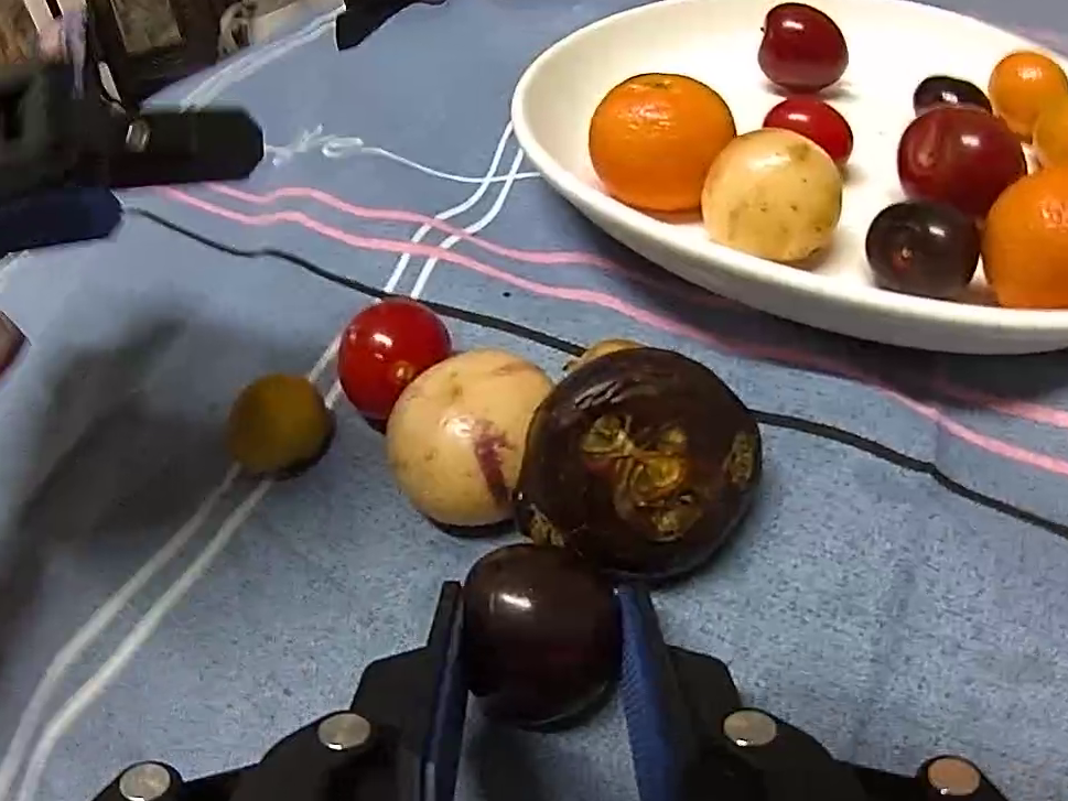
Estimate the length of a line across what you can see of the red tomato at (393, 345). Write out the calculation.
Physical span ≈ 3.0 cm
Edges: (346, 398), (427, 309)
Span in the image = sqrt((427 - 346)^2 + (398 - 309)^2) = 120 px
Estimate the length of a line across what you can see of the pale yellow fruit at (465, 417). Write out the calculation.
Physical span ≈ 3.9 cm
Edges: (434, 522), (487, 348)
Span in the image = sqrt((487 - 434)^2 + (522 - 348)^2) = 182 px
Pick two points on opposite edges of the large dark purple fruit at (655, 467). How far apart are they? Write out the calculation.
Physical span ≈ 4.5 cm
Edges: (533, 418), (750, 506)
Span in the image = sqrt((750 - 533)^2 + (506 - 418)^2) = 234 px
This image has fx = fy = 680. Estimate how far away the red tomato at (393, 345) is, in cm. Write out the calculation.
Distance = focal length * physical span / span in the image = 680 * 3.0 / 120 = 17.0 cm
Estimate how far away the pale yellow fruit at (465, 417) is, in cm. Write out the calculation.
Distance = focal length * physical span / span in the image = 680 * 3.9 / 182 = 14.6 cm
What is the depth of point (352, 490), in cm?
16.3
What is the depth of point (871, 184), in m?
0.201
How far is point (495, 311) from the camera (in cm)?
19.2
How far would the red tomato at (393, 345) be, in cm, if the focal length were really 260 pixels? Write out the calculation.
Distance = focal length * physical span / span in the image = 260 * 3.0 / 120 = 6.5 cm
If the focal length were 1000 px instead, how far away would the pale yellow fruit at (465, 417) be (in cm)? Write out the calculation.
Distance = focal length * physical span / span in the image = 1000 * 3.9 / 182 = 21.4 cm
